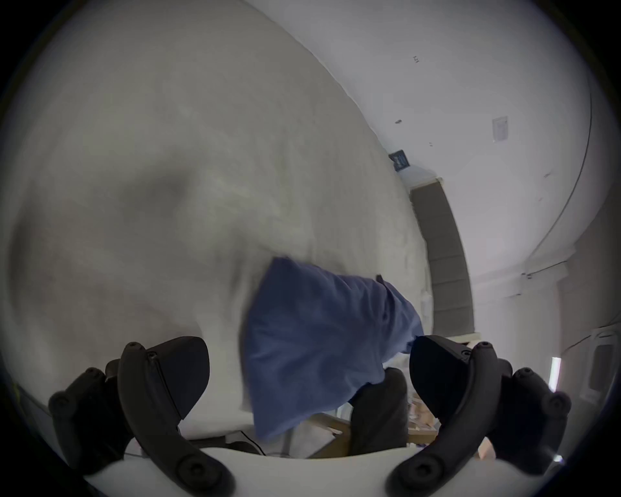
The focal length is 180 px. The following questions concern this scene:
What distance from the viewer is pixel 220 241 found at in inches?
5.40

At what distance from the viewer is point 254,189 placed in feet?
0.573

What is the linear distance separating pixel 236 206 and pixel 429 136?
1.426m

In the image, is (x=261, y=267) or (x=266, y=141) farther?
(x=266, y=141)

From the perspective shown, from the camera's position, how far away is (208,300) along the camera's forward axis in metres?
0.120

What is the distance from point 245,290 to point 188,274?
0.050 m

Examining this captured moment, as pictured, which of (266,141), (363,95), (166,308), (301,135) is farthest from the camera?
(363,95)

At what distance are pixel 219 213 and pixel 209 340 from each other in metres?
0.102

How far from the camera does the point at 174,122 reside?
107 millimetres

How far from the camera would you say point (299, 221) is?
0.718ft

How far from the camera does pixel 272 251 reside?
7.04 inches

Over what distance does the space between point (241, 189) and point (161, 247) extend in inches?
3.59

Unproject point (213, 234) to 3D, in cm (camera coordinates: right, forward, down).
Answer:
(-7.7, 13.4, -1.2)

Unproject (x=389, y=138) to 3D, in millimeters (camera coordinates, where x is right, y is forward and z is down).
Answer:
(535, 1034, -755)

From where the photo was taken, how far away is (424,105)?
767 mm

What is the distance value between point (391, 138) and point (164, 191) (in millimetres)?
1342

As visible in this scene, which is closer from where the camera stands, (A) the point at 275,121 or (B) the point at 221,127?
(B) the point at 221,127

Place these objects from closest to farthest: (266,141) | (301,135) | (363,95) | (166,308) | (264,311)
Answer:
(166,308) → (264,311) → (266,141) → (301,135) → (363,95)

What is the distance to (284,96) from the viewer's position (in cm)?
25.4

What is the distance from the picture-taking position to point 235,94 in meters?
0.166

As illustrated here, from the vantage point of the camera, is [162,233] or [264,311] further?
[264,311]

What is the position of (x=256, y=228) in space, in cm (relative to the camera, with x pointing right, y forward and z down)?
(-5.1, 16.9, -1.9)

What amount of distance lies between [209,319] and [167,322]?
0.107 ft
